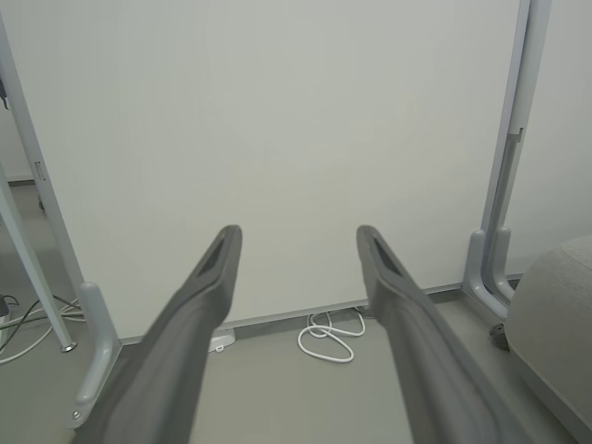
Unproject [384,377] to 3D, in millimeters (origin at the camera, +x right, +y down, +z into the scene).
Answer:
(203, 356, 686)

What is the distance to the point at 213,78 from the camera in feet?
1.800

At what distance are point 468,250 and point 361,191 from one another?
37.7 centimetres

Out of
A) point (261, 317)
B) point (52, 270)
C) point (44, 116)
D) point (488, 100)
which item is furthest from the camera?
point (52, 270)

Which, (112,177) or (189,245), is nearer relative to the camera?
(112,177)

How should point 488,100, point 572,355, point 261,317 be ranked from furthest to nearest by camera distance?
point 261,317
point 488,100
point 572,355

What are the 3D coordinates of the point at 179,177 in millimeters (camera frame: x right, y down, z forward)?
(-234, -90, 613)

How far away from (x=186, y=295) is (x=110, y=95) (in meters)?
0.601

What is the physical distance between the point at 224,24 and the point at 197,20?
0.150 feet

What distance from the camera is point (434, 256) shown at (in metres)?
0.796

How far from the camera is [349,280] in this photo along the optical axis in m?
0.782

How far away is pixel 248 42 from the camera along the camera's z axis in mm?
533

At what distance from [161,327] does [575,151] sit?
3.362 ft

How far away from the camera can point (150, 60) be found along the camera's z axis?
52.3 cm

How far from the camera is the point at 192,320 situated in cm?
7.4

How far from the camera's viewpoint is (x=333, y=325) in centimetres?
84.7

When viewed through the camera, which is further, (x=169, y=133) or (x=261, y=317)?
(x=261, y=317)

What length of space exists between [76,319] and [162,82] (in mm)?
814

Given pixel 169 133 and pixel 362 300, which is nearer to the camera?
pixel 169 133

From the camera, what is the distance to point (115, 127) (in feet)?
1.831

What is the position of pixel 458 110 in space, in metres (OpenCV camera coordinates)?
(0.361, -0.249, 0.641)

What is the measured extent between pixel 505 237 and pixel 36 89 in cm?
110.1

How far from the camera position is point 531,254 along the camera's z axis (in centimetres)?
84.8
